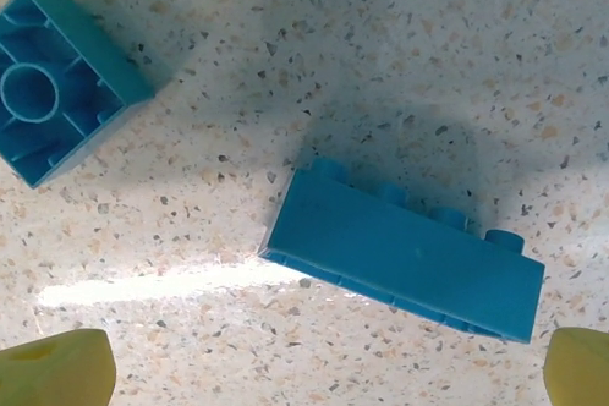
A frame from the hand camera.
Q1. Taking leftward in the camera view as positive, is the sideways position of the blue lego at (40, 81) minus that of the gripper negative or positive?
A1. Positive

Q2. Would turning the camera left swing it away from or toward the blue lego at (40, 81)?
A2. Toward

